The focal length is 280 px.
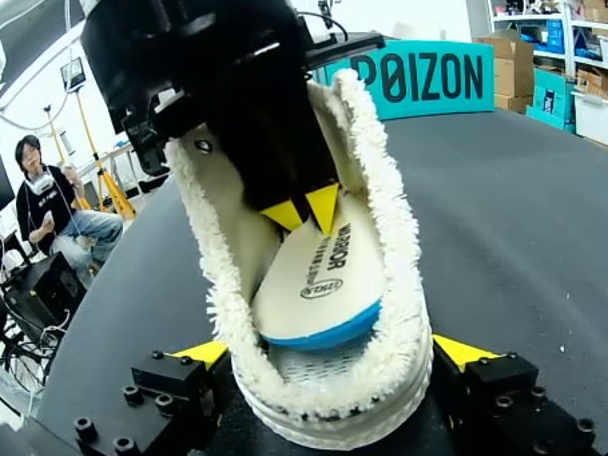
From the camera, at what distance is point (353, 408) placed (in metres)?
0.059

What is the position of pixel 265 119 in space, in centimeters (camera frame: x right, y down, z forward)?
(-1.9, -5.1, 12.6)

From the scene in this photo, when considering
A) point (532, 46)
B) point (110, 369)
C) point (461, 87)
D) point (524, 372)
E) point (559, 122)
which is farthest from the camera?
point (532, 46)

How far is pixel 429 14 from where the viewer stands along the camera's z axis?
7.467 feet

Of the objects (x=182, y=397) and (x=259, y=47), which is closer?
(x=182, y=397)

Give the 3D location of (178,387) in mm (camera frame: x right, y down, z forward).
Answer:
(-36, 43, 63)

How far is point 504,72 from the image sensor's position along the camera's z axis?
4.257ft

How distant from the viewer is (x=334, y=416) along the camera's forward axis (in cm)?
5.9

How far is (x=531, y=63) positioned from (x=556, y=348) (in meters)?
2.178

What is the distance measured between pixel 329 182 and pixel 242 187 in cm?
4.6

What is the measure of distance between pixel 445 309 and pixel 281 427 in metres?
0.092

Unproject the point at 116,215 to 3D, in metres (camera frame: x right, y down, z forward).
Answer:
(-1.314, -0.089, 1.650)

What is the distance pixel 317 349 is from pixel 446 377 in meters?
0.044

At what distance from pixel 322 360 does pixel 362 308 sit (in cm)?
2.1

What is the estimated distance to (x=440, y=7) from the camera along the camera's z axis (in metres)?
2.209

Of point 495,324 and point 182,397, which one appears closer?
point 182,397

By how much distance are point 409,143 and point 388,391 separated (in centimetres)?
32.6

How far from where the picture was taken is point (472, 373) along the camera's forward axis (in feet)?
0.195

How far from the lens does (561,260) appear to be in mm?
116

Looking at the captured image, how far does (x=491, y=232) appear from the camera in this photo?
6.14 inches

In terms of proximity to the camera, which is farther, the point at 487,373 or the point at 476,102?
the point at 476,102

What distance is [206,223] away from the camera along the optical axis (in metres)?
0.106

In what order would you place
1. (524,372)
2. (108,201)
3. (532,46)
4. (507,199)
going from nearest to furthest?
(524,372) → (507,199) → (532,46) → (108,201)
